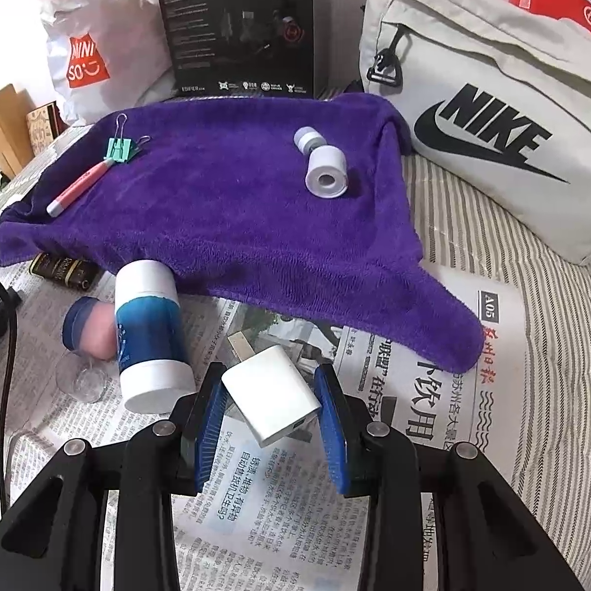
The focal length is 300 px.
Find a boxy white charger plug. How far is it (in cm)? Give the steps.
Pixel: (266, 386)
Edge pixels: (233, 400), (293, 365)
Span in pixels = √((293 - 233)² + (400 - 365)²) = 69 px
Real span ≈ 2.4 cm
Depth = focal length × real span / span in pixels = 300 × 2.4 / 69 = 10.4 cm
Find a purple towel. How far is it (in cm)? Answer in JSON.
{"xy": [214, 201], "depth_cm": 21.7}
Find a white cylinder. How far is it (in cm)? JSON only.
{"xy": [326, 179], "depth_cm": 20.0}
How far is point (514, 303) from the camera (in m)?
0.146
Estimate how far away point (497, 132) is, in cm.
16.3
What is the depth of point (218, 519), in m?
0.106
